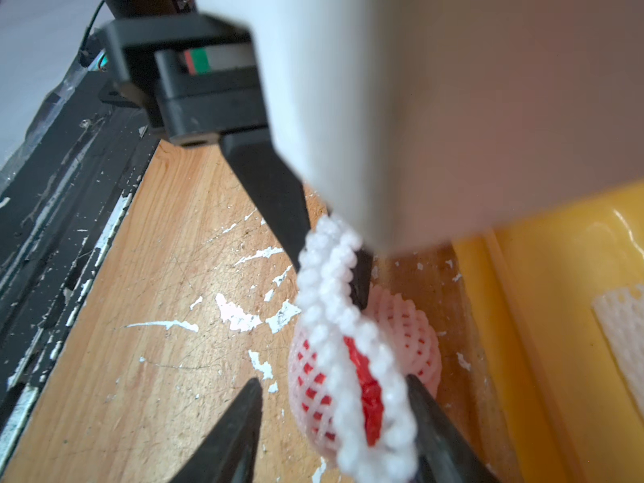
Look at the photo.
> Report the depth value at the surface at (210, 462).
6.5cm.
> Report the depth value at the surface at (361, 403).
8.5cm.
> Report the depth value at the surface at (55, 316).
20.6cm.
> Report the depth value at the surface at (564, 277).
18.9cm.
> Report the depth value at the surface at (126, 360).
18.8cm.
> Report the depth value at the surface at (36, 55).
34.5cm.
